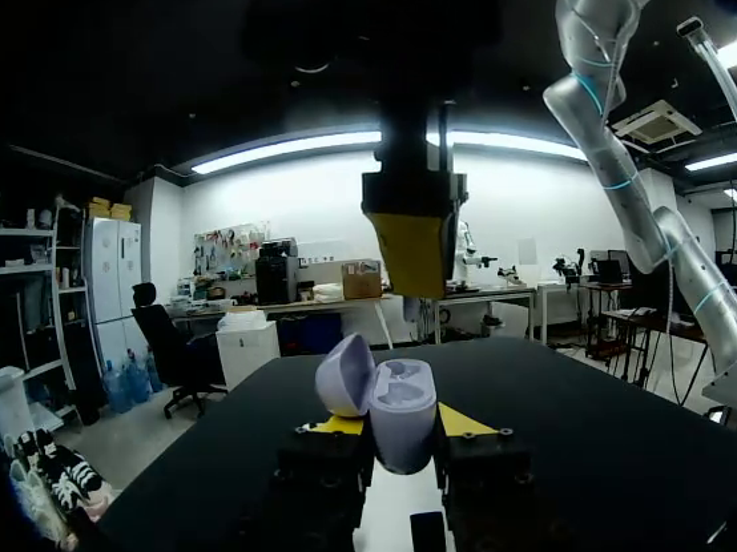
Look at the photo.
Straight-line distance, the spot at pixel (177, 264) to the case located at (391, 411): 4.1 m.
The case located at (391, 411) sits 0.1 m from the camera.
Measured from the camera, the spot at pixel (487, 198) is 3.1 m away.
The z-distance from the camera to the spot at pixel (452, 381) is 0.5 m.
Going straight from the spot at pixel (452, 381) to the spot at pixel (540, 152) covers 3.9 m.
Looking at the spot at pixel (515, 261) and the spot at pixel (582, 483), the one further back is the spot at pixel (515, 261).
